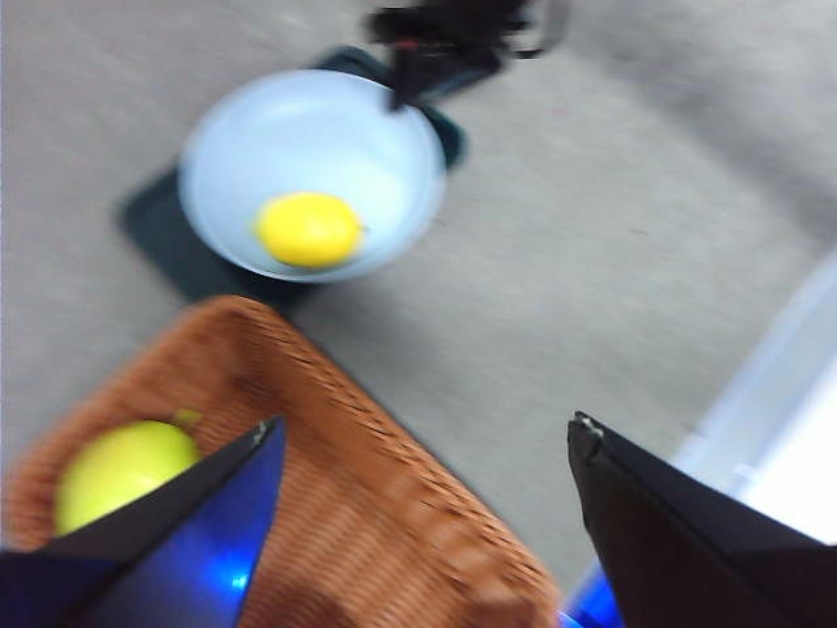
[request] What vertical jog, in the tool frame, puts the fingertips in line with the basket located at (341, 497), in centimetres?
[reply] In the gripper frame, the vertical correction needed to align with the basket located at (341, 497) is 18.8 cm down.
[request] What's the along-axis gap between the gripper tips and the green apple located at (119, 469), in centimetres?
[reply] The approach-axis offset between the TCP and the green apple located at (119, 469) is 18.2 cm.
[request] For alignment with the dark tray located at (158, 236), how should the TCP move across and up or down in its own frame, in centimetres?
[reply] The in-plane displacement from the gripper axis to the dark tray located at (158, 236) amounts to 22.4 cm left and 4.0 cm down.
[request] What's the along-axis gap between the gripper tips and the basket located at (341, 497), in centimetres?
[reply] The approach-axis offset between the TCP and the basket located at (341, 497) is 23.2 cm.
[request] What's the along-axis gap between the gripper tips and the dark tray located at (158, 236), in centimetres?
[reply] The approach-axis offset between the TCP and the dark tray located at (158, 236) is 38.0 cm.
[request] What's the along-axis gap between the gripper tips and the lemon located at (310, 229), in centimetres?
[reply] The approach-axis offset between the TCP and the lemon located at (310, 229) is 31.9 cm.
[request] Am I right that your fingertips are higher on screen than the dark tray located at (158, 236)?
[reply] No.
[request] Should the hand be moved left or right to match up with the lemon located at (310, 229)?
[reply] Relative to the end effector, the lemon located at (310, 229) falls on the left.
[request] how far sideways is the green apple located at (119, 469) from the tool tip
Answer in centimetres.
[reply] Compared with the fingertips, the green apple located at (119, 469) sits off to the side by 17.6 cm left.
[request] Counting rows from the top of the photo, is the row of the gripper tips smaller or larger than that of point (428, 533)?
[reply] The row number is smaller for the gripper tips.
